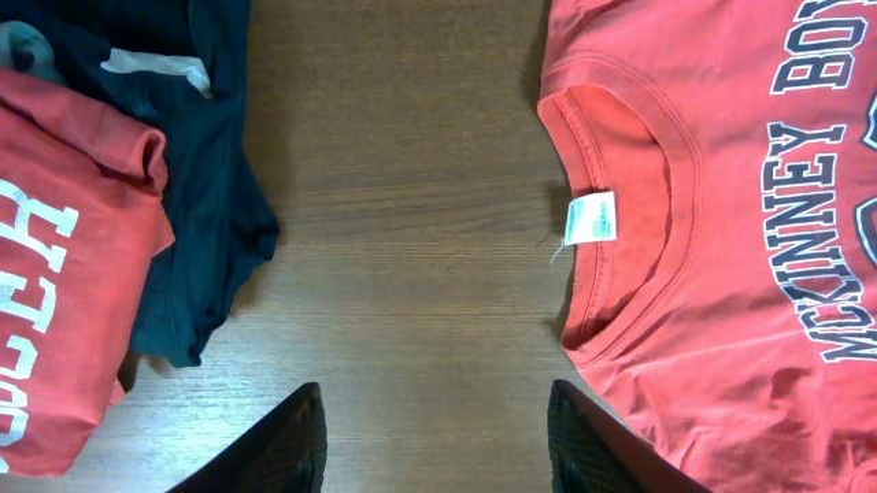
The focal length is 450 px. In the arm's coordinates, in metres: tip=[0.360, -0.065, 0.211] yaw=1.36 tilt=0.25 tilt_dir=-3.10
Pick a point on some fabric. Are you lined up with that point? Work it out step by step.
Fabric: at (84, 171)
Where the gripper would land: (459, 229)
Gap right in the picture ≈ -0.187 m
Gap up in the picture ≈ 0.042 m
Picture right, in the arm's axes = (cos(yaw), sin(yaw)) = (cos(1.36), sin(1.36)) = (0.209, 0.978)
Picture up, in the arm's axes = (-sin(yaw), cos(yaw)) = (-0.978, 0.209)
Move = gap right × picture right + gap up × picture up = -0.187 × (0.209, 0.978) + 0.042 × (-0.978, 0.209) = (-0.080, -0.174) m
Goal = tip + move = (0.360, -0.065) + (-0.080, -0.174) = (0.280, -0.239) m
Length of the move = √((-0.080)² + (-0.174)²) = 0.192 m
Lined up (within 0.02 m)? 0.192 ≥ 0.02, so no
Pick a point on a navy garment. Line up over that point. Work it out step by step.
Navy garment: at (224, 221)
Where the gripper would land: (459, 229)
Gap right in the picture ≈ -0.145 m
Gap up in the picture ≈ 0.009 m
Picture right, in the arm's axes = (cos(yaw), sin(yaw)) = (cos(1.36), sin(1.36)) = (0.209, 0.978)
Picture up, in the arm's axes = (-sin(yaw), cos(yaw)) = (-0.978, 0.209)
Move = gap right × picture right + gap up × picture up = -0.145 × (0.209, 0.978) + 0.009 × (-0.978, 0.209) = (-0.039, -0.140) m
Goal = tip + move = (0.360, -0.065) + (-0.039, -0.140) = (0.321, -0.205) m
Length of the move = √((-0.039)² + (-0.140)²) = 0.145 m
Lined up before the move (within 0.02 m)? 0.145 ≥ 0.02, so no
